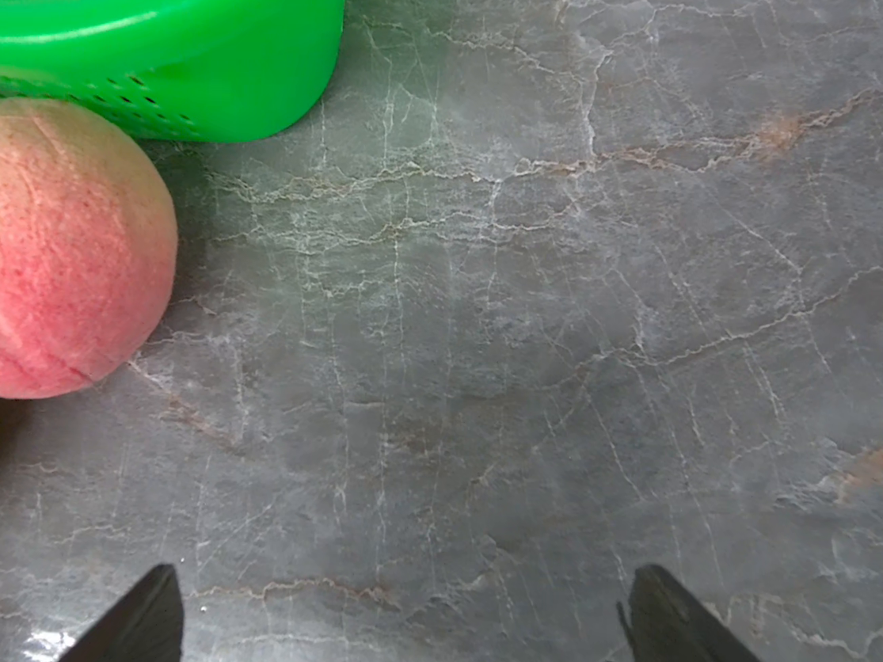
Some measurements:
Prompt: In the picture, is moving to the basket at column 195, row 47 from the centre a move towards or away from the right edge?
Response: away from

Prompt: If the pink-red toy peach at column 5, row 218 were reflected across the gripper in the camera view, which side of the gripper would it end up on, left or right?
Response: right

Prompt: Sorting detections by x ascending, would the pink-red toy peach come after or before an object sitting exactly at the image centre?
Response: before

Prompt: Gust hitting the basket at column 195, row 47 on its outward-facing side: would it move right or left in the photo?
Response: right

